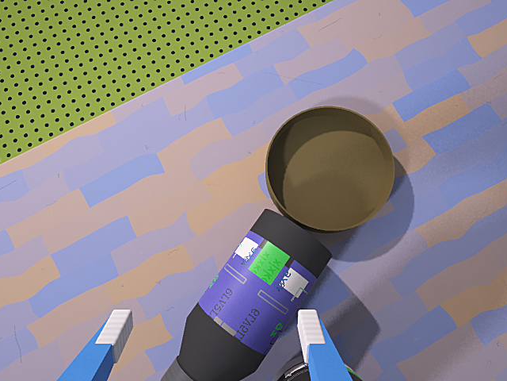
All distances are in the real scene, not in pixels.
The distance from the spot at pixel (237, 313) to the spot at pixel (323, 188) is 9.6 cm.
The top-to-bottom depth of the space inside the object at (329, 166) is 1.2 cm.
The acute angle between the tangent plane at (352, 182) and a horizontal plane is 0 deg.
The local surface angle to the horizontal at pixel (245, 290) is 13 deg.
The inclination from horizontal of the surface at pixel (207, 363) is 25 deg.
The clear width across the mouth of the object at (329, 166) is 7.5 cm.
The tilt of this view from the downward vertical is 12 deg.
